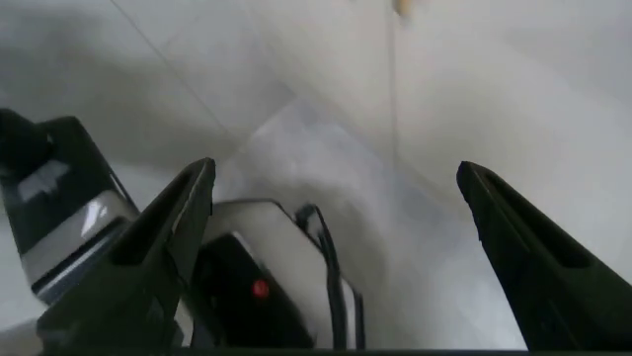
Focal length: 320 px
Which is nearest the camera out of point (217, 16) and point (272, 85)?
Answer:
point (217, 16)
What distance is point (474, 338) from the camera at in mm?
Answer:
641
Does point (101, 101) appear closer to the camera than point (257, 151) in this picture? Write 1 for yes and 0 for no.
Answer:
1
